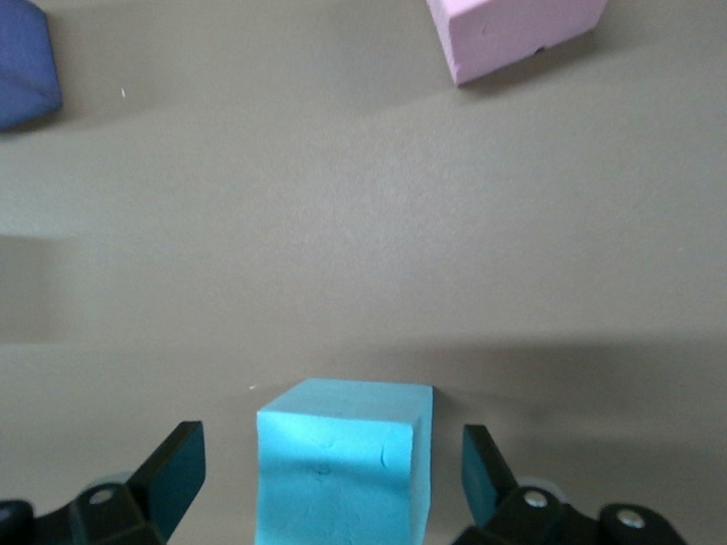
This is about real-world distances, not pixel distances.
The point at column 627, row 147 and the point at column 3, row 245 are 36.2 centimeters apart.
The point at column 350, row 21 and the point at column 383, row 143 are 6.7 centimeters apart.
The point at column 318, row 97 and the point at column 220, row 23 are 7.5 centimeters apart.
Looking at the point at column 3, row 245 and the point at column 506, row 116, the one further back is the point at column 3, row 245.
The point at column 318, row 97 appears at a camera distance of 22.8 centimeters.
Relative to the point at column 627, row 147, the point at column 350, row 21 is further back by 3.2 centimeters.
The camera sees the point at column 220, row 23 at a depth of 24.3 centimeters.
